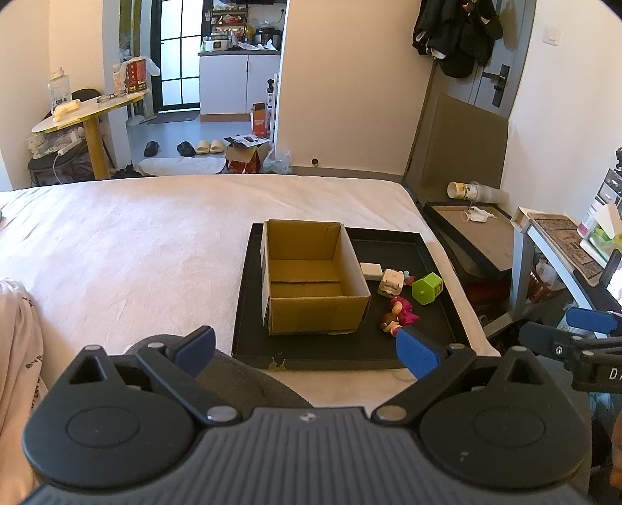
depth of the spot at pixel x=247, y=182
33in
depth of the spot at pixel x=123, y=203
28in
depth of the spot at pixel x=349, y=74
56in
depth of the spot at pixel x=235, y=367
11in
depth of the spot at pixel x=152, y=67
37in
